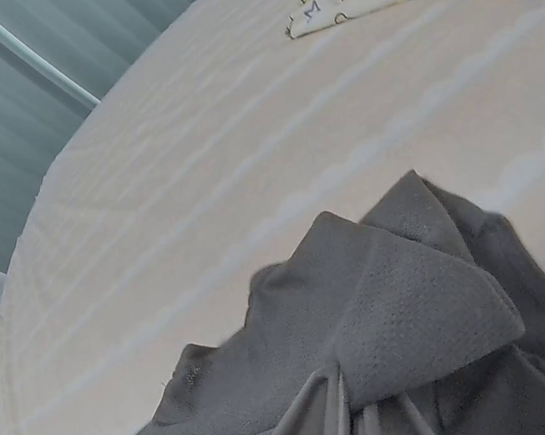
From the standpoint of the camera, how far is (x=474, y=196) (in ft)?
0.45

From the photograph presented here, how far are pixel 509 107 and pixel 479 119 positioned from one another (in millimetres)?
18

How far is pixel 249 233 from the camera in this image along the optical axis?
0.23 meters

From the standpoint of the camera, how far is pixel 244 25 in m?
0.47

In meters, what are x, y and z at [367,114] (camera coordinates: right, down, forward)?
(0.062, -0.069, 0.208)

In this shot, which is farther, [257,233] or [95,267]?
[95,267]

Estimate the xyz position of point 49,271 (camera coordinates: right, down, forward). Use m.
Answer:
(-0.418, 0.103, 0.571)

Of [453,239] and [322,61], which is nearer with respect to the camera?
[453,239]

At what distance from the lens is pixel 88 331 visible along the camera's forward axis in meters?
0.35

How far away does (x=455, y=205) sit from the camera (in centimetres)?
13.8

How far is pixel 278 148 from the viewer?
0.26m

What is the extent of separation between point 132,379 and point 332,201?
219 millimetres

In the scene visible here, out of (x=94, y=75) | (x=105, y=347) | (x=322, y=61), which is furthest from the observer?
(x=94, y=75)

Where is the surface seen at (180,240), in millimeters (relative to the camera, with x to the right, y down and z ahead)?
(-81, 20, 291)

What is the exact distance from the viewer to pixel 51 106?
56.83 inches

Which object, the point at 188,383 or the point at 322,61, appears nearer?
the point at 188,383

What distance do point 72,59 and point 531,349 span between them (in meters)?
1.76

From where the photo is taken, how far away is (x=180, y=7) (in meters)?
1.28

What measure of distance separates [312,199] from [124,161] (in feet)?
1.39

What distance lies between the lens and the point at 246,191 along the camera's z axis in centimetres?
25.7

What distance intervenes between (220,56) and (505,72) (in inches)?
16.12

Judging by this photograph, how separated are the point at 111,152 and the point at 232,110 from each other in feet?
1.28

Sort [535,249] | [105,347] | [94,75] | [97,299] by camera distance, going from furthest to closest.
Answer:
[94,75]
[97,299]
[105,347]
[535,249]
